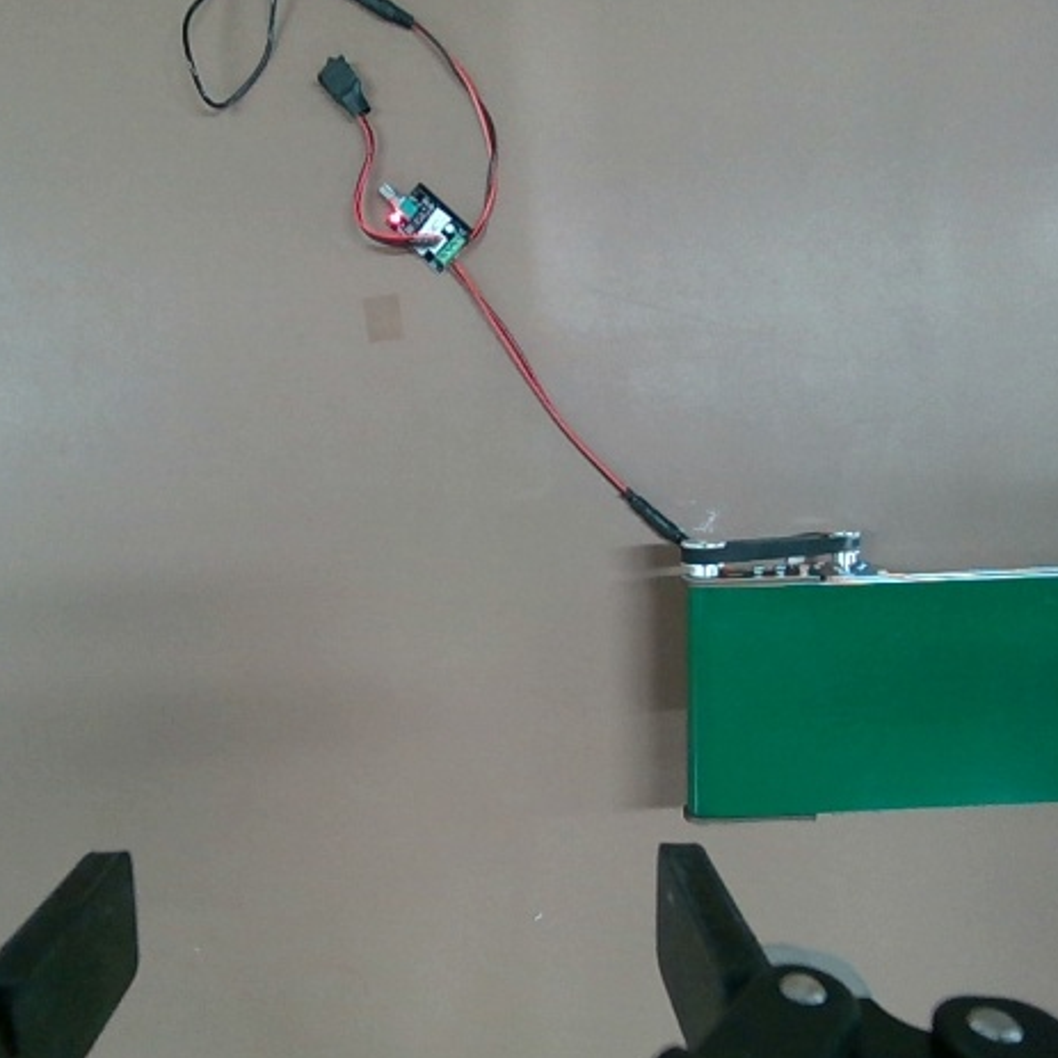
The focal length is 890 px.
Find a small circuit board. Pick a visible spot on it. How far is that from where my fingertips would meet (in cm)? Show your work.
Where the fingertips would meet: at (401, 868), depth ≈ 16.4 cm
Small circuit board: at (421, 213), depth ≈ 57.3 cm
Forward = object depth - fingertip depth = 57.3 - 16.4 = 40.9 cm
Right of the fingertips ≈ -1.3 cm
Down from the fingertips ≈ -26.9 cm
Distance = sqrt(forward^2 + right^2 + down^2) = sqrt(40.9^2 + (-1.3)^2 + (-26.9)^2) = 49.0 cm
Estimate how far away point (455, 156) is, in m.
0.576
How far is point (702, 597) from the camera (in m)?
0.544
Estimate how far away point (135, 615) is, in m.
0.614
